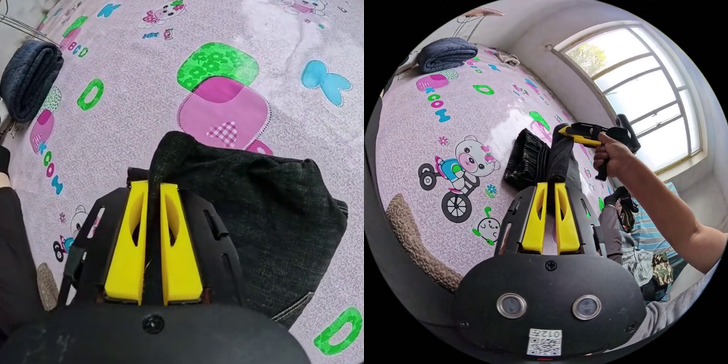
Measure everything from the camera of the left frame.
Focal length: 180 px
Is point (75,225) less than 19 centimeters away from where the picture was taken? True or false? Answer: false
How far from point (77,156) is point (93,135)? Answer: 5.7 centimeters
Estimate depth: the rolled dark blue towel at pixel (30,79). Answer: 36.8 centimeters
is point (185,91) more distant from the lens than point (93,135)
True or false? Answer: false
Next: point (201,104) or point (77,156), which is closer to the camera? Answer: point (201,104)
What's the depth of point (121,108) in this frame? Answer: 32.2 centimeters
